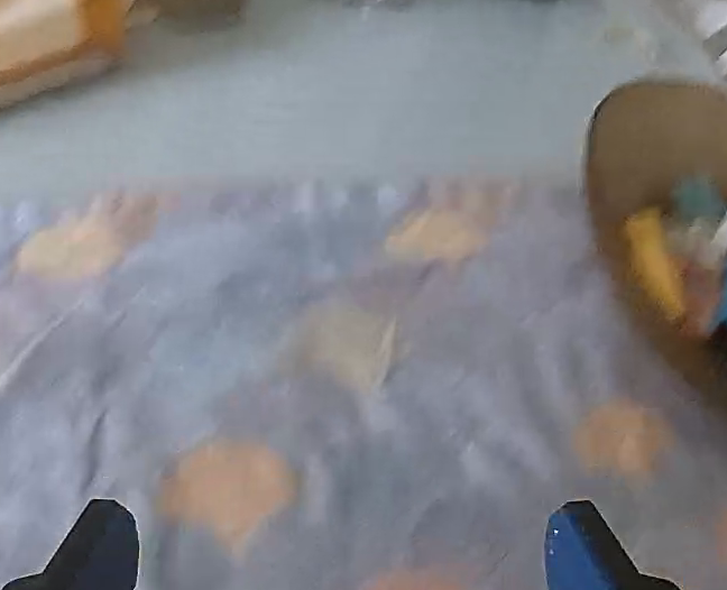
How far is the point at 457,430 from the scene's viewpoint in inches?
12.05

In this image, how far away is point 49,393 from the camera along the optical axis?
27.5cm

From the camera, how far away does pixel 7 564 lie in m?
0.228

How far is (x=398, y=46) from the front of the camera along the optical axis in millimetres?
490

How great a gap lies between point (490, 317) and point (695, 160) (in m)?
0.200

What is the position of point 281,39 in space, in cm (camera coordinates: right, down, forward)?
(-5.7, -18.3, 46.7)

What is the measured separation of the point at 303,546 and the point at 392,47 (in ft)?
1.194

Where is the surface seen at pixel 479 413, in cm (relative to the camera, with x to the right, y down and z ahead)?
(5.4, 5.4, 31.4)

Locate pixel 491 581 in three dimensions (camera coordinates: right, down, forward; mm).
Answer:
(54, 118, 266)

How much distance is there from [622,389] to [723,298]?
0.090 metres

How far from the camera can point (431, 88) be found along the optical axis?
46.4 cm

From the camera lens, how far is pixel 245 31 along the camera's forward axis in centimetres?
46.7

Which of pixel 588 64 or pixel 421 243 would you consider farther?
pixel 588 64

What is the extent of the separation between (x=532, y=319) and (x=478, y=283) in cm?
3.4

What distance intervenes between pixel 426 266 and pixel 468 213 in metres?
0.051

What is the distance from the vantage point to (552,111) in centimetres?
47.7

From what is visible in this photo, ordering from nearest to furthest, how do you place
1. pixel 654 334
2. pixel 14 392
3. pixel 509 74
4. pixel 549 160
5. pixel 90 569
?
pixel 90 569 < pixel 14 392 < pixel 654 334 < pixel 549 160 < pixel 509 74

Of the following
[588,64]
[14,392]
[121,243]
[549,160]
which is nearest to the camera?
[14,392]

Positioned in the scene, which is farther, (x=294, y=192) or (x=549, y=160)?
(x=549, y=160)

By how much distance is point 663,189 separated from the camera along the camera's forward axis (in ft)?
1.364

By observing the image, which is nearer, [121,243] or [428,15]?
[121,243]

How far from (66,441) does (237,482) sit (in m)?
0.075

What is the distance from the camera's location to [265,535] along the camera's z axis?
0.857 feet
